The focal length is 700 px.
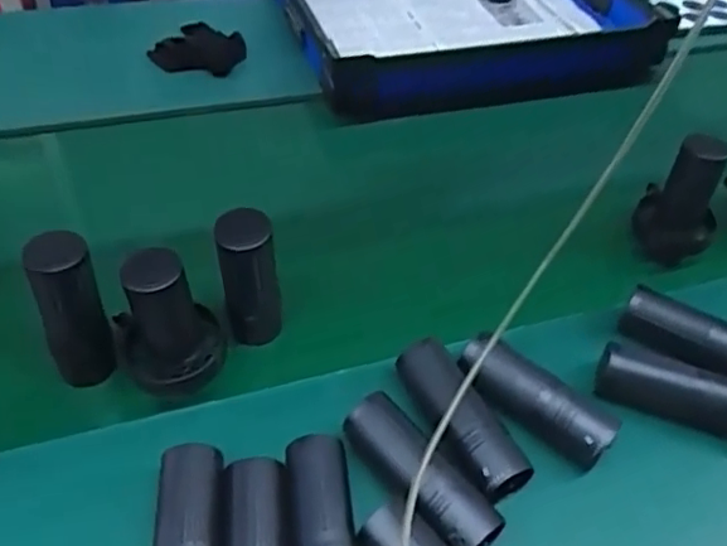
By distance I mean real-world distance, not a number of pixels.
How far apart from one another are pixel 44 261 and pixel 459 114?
2.437ft

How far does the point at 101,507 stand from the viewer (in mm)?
666

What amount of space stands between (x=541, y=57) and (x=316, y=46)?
36.8 centimetres

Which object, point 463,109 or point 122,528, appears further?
point 463,109

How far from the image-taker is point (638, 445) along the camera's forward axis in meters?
0.711

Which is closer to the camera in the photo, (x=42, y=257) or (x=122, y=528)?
(x=42, y=257)

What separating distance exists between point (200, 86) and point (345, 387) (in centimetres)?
62.2

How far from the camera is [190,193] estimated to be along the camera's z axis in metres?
1.382

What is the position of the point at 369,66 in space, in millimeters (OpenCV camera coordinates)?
(9, -310, 1047)

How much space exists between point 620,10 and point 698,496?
42.24 inches

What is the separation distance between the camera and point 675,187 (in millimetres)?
865

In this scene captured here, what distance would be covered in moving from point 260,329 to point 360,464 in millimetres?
196

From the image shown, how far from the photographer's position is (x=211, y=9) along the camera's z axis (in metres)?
1.206

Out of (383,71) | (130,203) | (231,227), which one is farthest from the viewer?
(130,203)

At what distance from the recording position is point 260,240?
2.124 ft

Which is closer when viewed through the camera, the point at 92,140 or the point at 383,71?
the point at 383,71

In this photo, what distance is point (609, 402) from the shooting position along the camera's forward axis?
2.426 ft

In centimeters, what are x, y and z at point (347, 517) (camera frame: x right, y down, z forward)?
(-1.4, 20.6, 59.8)

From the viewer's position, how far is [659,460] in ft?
2.307

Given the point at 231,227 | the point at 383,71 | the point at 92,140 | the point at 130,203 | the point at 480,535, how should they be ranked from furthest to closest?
1. the point at 130,203
2. the point at 92,140
3. the point at 383,71
4. the point at 231,227
5. the point at 480,535

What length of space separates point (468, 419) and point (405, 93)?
0.597 metres

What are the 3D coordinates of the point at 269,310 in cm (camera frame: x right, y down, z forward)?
(-10.0, 4.0, 74.5)

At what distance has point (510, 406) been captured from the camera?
0.668 m
